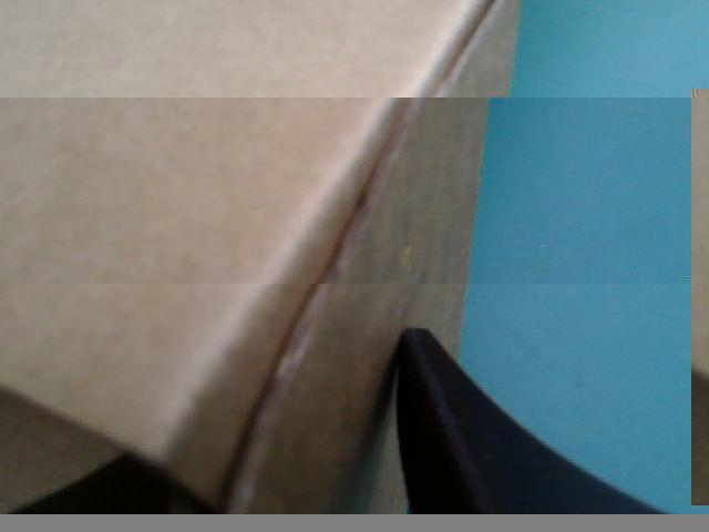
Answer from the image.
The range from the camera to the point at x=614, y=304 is 24.9 centimetres.
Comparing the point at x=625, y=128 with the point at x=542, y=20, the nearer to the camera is the point at x=625, y=128.
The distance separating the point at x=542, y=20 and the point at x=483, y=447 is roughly 32.6 centimetres.
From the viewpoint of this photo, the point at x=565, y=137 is 29.7 centimetres away.
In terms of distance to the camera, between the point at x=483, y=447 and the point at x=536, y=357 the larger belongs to the point at x=536, y=357.
